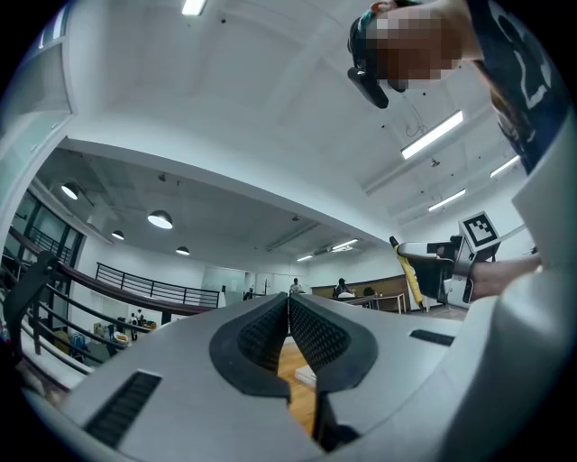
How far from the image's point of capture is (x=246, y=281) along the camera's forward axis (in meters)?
6.022

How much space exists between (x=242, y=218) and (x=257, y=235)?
1213 mm

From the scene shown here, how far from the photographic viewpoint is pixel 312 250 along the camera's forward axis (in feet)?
20.641

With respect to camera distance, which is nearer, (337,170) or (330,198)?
(330,198)

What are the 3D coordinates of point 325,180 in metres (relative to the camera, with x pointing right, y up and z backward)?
(0.611, 0.838, -2.199)

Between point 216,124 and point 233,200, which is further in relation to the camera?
point 233,200

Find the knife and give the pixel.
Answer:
[409,275]

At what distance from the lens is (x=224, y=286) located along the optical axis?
210.60 inches

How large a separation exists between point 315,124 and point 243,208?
109.10 inches

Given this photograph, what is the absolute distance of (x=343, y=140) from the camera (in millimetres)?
2271

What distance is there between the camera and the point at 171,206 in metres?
3.313

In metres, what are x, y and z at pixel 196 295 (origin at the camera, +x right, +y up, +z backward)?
(-3.775, -2.689, -4.649)

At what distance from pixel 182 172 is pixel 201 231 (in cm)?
437.3

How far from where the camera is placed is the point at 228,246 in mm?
5454

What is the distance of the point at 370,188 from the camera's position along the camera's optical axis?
9.723 ft

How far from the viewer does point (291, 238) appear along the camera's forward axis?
5231 mm

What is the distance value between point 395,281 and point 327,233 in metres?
3.161
